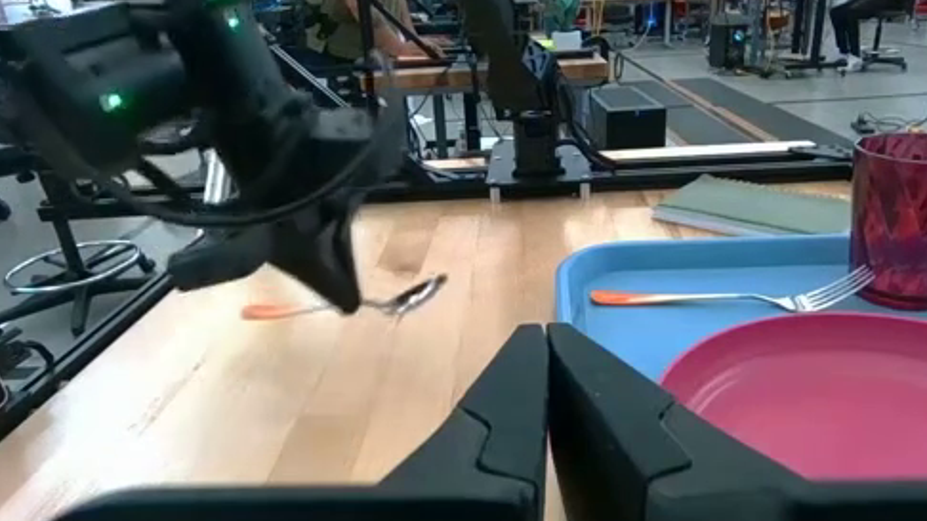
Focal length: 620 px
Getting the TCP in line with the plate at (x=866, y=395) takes 7.9 inches right and 5.7 inches down.
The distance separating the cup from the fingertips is 16.7 inches.
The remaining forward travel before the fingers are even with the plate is 8.0 inches.
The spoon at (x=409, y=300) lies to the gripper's left.
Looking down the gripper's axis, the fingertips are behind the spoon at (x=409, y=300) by 14.5 inches.
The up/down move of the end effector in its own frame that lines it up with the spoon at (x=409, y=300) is 6.4 inches down.
